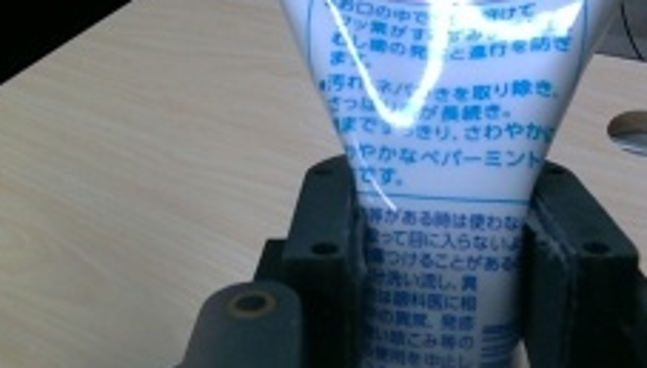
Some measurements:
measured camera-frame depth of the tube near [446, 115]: 0.087 m
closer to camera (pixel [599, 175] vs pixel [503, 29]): Pixel [503, 29]
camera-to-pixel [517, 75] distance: 0.085 m
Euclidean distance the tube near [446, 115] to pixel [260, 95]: 0.440 m
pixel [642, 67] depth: 0.454 m
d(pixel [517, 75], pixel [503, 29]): 0.007 m
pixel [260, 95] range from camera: 0.517 m
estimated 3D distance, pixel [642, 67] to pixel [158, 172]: 0.375 m
